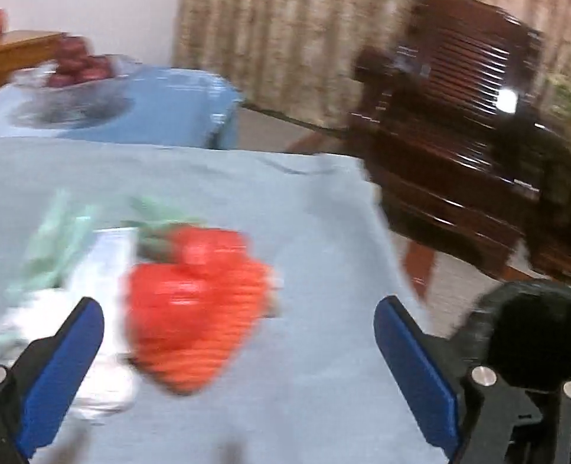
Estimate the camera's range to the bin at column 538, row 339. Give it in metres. 0.364
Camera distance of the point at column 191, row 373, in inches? 8.4
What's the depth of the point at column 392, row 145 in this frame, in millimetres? 1241
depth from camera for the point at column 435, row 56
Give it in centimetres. 152.9
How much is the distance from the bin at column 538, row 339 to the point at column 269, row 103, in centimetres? 217.1
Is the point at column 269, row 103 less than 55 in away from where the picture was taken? no
